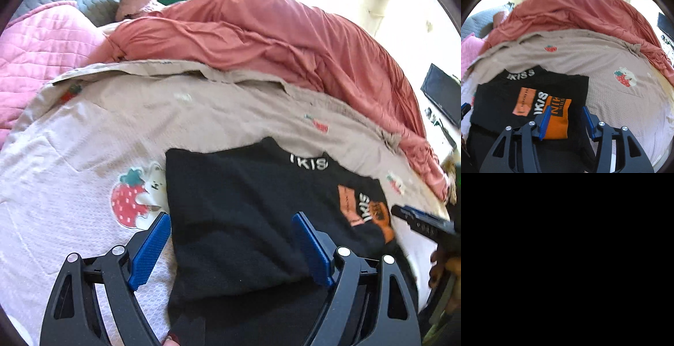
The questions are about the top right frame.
| the orange cuff near (x=559, y=120) range from camera | 140mm |
| measured depth of the strawberry-print sheet near (x=621, y=100) | 178mm |
| point-to-point distance the orange cuff near (x=559, y=120)–the strawberry-print sheet near (x=621, y=100) | 161mm |
| viewer distance to the surface at (x=543, y=94) | 170mm |
| depth to the surface at (x=634, y=91) | 189mm |
| the surface at (x=538, y=108) to the surface at (x=621, y=62) straight line | 332mm |
